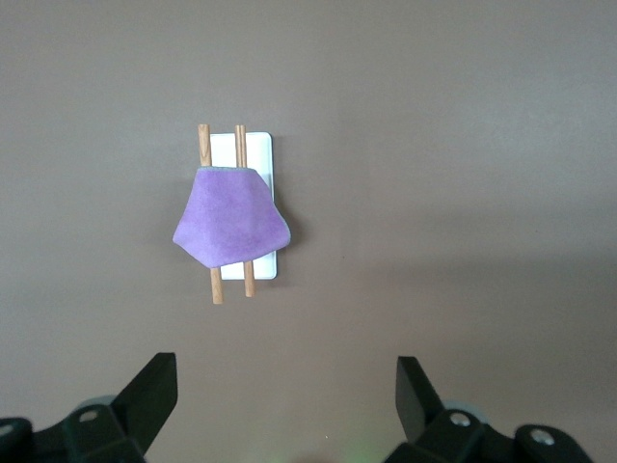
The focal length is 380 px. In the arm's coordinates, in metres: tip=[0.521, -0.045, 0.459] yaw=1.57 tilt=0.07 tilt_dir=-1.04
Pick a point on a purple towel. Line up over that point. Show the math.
Purple towel: pixel (232, 224)
Going straight down, the gripper lands at: (322, 239)
Offset right in the picture ≈ -0.115 m
Offset up in the picture ≈ 0.037 m
Picture right, in the arm's axes = (cos(yaw), sin(yaw)) = (cos(1.57), sin(1.57)) = (0.001, 1.000)
Picture up, in the arm's axes = (-sin(yaw), cos(yaw)) = (-1.000, 0.001)
Move = offset right × picture right + offset up × picture up = -0.115 × (0.001, 1.000) + 0.037 × (-1.000, 0.001) = (-0.037, -0.115) m
Target = tip + move = (0.521, -0.045) + (-0.037, -0.115) = (0.484, -0.160) m
Length of the move = √((-0.037)² + (-0.115)²) = 0.121 m
Lined up to begin with (within 0.02 m)? 0.121 ≥ 0.02, so no
